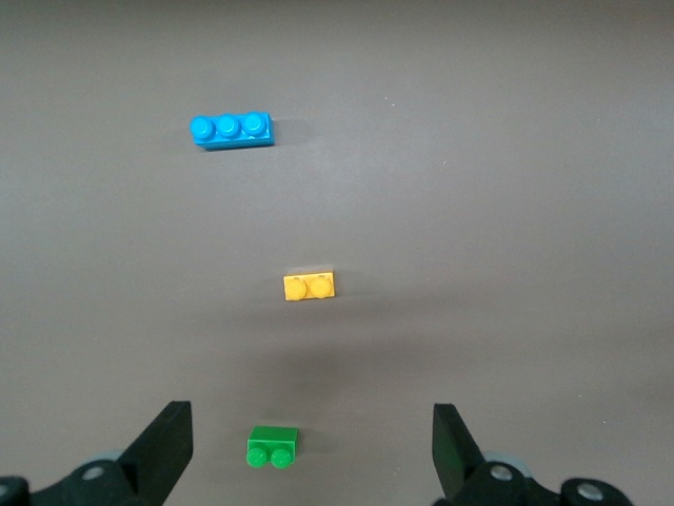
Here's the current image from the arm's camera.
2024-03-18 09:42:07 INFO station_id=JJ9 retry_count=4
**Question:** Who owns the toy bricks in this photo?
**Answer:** I can't tell from the photo who owns them.

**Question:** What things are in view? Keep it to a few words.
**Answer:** Blue, yellow and green toy bricks, and two black gripper fingers.

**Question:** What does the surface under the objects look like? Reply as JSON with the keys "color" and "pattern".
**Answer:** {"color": "grey", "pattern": "plain"}

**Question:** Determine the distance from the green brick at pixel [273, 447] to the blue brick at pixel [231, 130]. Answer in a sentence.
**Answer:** As the crow flies, the green brick at pixel [273, 447] to the blue brick at pixel [231, 130] is 40.7 cm.

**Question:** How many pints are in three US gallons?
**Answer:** There are 24 US pints in three US gallons.

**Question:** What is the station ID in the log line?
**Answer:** The station ID is JJ9.

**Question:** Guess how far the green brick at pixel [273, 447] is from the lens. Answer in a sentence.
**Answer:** The camera is separated from the green brick at pixel [273, 447] by 53.5 cm.

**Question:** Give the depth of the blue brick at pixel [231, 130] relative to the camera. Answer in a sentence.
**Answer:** The distance from the camera to the blue brick at pixel [231, 130] is 48.7 cm.

